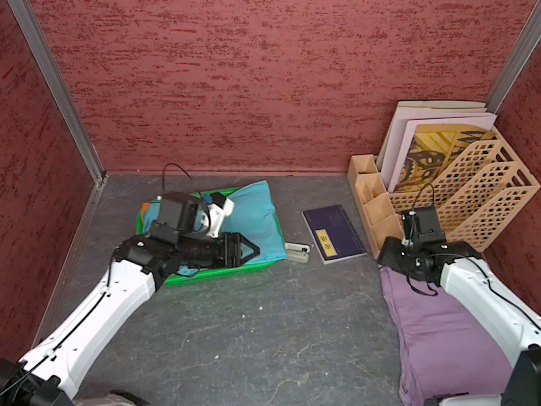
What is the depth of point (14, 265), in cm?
84.3
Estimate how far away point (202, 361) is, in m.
0.85
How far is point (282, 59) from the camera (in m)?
0.95
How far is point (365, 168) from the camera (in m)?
1.20
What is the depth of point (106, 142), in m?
1.17
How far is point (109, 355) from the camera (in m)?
0.86
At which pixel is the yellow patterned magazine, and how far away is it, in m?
(432, 149), 0.996 m
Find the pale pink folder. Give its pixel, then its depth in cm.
(409, 115), 100.0 cm
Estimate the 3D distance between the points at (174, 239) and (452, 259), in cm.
45.1
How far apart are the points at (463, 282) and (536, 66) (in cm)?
67.2
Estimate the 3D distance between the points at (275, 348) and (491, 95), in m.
0.89
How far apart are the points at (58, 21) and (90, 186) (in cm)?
53.2
